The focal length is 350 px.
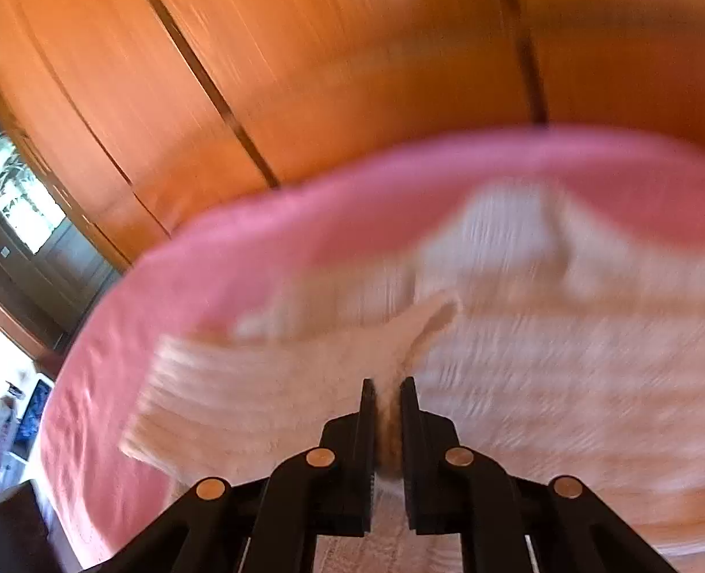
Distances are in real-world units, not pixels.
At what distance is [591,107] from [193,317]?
45.6cm

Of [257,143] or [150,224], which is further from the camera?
[150,224]

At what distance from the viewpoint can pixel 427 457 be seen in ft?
0.247

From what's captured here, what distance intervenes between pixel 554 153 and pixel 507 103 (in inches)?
2.61

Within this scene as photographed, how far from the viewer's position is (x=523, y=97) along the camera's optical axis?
10.91 inches

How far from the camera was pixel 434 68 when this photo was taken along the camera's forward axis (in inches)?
11.41

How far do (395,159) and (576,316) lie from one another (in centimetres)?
26.2

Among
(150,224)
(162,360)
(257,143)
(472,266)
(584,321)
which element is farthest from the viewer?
(150,224)

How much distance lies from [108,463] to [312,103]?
44.3 centimetres

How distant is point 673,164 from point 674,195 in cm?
5.2

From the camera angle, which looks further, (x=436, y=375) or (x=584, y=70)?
(x=584, y=70)

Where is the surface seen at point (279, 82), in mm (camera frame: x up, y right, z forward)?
(233, -87, 355)

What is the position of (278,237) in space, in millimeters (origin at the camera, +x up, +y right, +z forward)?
(54, -82, 387)

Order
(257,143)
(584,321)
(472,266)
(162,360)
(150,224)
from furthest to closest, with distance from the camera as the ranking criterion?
1. (150,224)
2. (257,143)
3. (162,360)
4. (472,266)
5. (584,321)

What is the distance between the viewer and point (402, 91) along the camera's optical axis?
32.3cm

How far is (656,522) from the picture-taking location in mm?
79

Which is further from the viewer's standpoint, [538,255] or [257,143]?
[257,143]

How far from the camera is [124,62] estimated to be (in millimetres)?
362

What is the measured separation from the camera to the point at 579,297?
0.167 metres

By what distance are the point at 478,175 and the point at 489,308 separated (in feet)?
0.545

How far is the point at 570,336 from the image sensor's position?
156 millimetres

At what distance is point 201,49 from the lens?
33.7cm

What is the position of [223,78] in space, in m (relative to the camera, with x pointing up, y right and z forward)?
(0.256, -0.164, 0.366)
